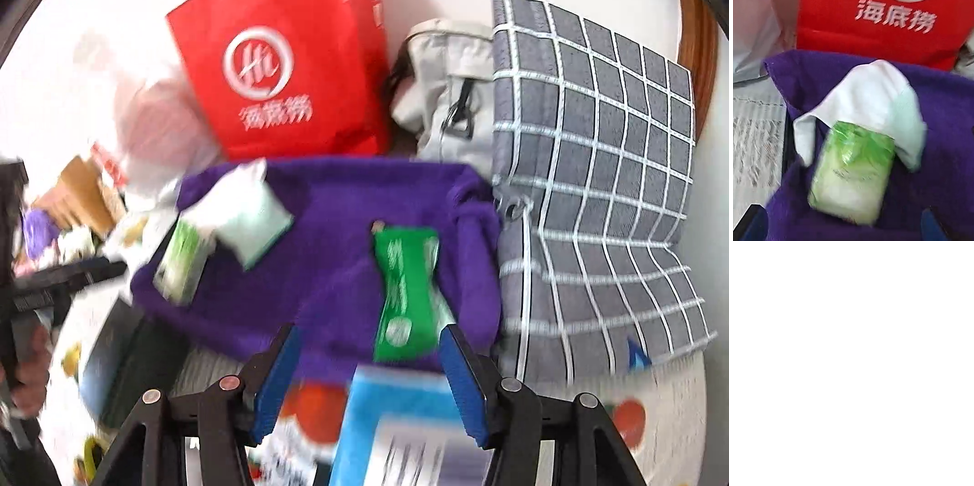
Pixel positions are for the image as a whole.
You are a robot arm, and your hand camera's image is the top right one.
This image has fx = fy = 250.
In reality, the tissue pack near (853, 174) is 0.059 m wide.
Between the white cloth near (881, 101) and the purple towel near (950, 121), the one that comes first in depth is the white cloth.
From the lens, the tissue pack near (853, 174) is about 0.196 m away.
The distance of the purple towel near (950, 121) from the tissue pack near (853, 174) is about 0.179 m.
